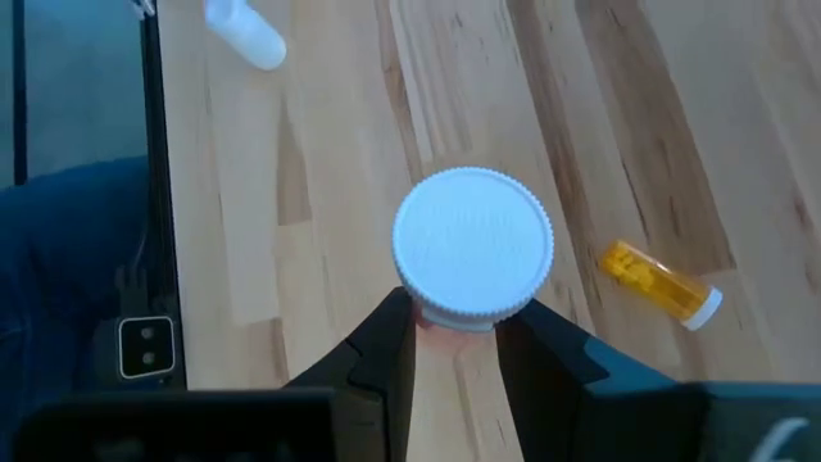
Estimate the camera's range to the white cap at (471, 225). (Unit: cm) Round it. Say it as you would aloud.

Seven centimetres

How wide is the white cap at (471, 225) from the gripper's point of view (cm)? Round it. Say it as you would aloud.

Three centimetres

